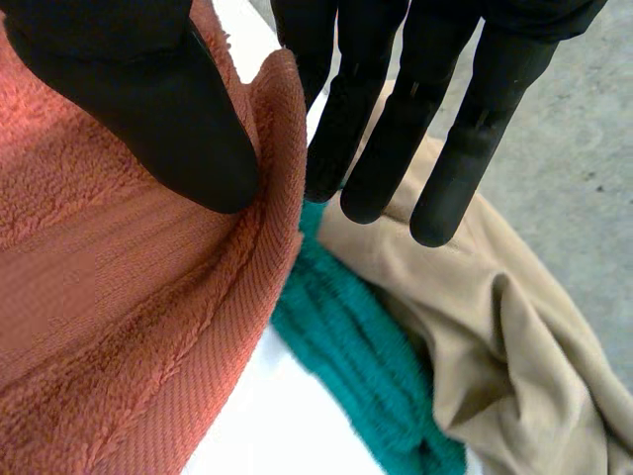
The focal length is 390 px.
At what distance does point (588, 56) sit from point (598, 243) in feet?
0.81

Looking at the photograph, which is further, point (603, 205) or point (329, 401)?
point (603, 205)

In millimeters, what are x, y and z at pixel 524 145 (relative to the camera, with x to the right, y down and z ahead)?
(285, -119, 522)

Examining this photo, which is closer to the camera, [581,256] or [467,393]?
[467,393]

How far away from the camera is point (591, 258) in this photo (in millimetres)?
546

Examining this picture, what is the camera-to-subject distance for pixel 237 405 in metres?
0.17

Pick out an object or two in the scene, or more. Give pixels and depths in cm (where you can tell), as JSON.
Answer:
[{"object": "beige garment", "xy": [495, 327]}, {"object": "orange towel", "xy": [109, 327]}, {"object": "teal towel", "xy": [356, 356], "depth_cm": 20.3}]

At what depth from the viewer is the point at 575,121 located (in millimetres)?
493

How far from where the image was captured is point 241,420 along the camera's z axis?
0.555 feet

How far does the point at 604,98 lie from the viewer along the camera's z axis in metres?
0.47

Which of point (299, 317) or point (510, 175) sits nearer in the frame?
point (299, 317)

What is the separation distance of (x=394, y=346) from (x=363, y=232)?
0.06 m

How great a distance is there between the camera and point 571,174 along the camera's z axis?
51.6cm

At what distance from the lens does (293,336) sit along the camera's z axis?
210 millimetres

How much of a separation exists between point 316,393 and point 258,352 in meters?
0.04

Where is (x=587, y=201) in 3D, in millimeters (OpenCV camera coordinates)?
(370, -45, 522)

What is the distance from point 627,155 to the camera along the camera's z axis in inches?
19.24

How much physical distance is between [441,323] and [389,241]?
0.04 metres
